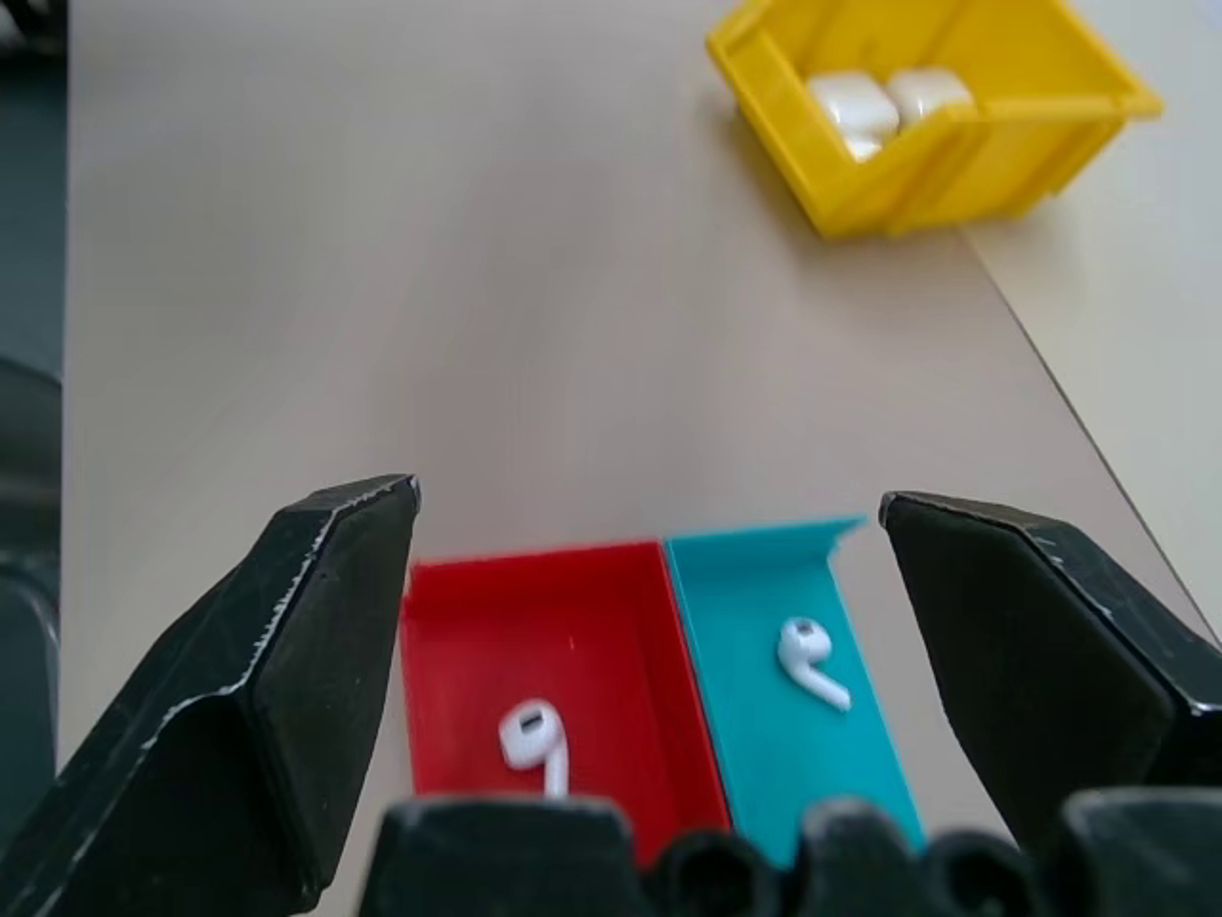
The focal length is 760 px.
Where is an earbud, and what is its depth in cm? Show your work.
Pixel: (804, 644)
Endpoints: (793, 619), (822, 698)
Size in pixels = √((822 - 793)² + (698 - 619)²) = 84 px
Real size ≈ 2.6 cm
Depth = focal length · real size / size in pixels = 760 · 2.6 / 84 = 23.5 cm
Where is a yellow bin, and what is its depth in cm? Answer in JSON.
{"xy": [957, 161], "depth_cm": 32.6}
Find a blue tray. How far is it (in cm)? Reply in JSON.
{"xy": [795, 744], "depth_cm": 22.9}
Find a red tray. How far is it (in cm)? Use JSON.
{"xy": [575, 629], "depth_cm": 22.6}
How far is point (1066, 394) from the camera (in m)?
0.340
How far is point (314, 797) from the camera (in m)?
0.065
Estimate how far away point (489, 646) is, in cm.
21.7
